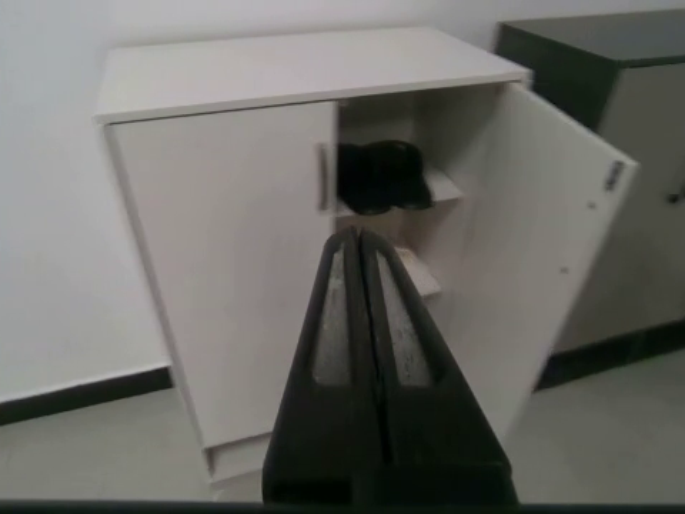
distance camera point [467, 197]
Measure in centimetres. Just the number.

80.9

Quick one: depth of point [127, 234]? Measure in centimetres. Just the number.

55.7

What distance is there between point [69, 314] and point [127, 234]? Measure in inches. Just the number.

20.5

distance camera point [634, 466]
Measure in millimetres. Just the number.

1113

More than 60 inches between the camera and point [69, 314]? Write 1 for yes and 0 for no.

0

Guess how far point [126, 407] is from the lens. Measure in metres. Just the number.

1.100

